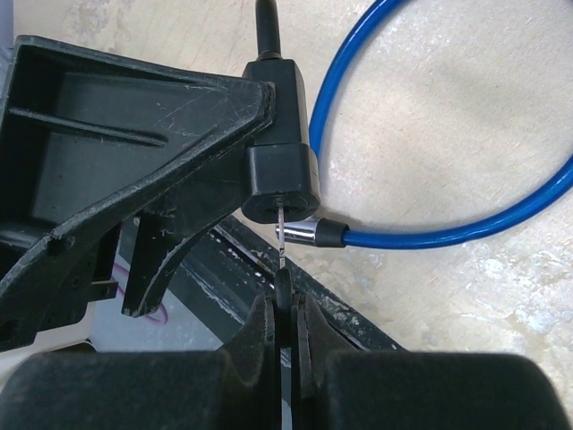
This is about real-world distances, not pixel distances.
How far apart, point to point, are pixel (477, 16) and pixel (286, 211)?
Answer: 19.4 centimeters.
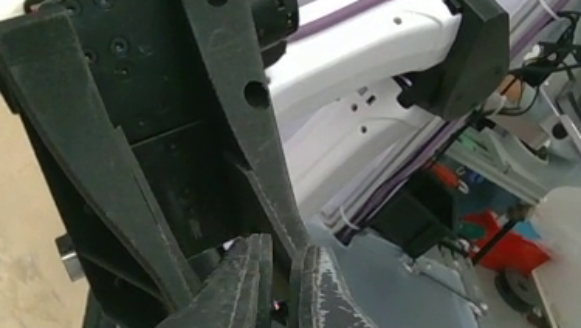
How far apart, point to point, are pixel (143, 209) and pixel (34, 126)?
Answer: 3.7 centimeters.
